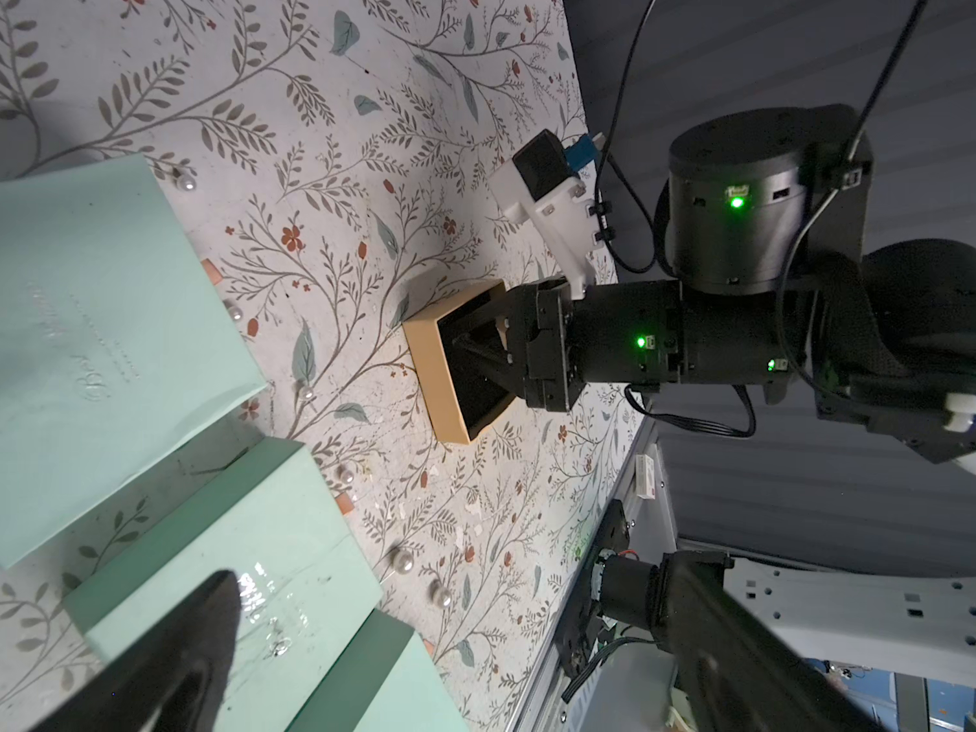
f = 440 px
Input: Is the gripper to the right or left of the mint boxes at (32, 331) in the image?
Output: Right.
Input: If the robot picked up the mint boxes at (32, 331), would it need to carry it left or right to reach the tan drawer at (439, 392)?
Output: Right.
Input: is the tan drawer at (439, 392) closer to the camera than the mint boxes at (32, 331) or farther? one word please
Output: Farther.
